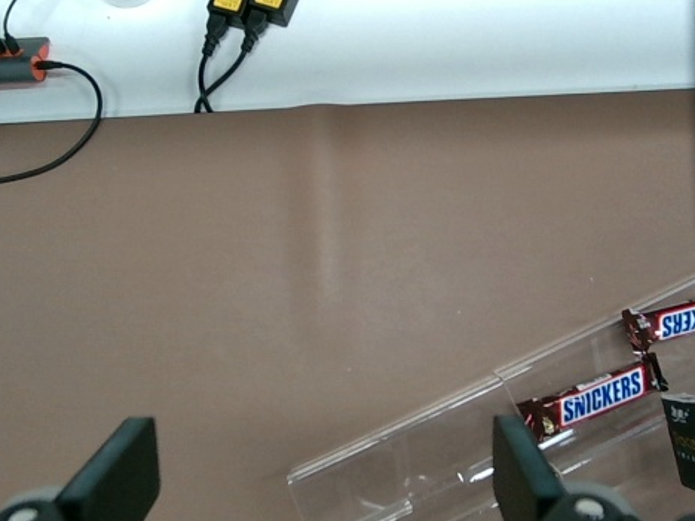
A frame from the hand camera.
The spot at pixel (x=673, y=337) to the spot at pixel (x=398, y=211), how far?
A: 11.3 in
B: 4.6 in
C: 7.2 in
A
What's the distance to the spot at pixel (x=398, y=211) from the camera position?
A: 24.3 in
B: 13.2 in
A
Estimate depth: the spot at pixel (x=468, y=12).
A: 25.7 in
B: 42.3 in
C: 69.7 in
A
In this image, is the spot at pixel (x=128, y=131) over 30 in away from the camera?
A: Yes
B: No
B
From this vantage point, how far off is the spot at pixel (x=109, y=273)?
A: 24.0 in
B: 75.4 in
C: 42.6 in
A
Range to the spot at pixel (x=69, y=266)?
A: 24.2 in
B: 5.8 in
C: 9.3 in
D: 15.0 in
A
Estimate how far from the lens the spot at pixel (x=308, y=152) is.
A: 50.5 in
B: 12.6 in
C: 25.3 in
C
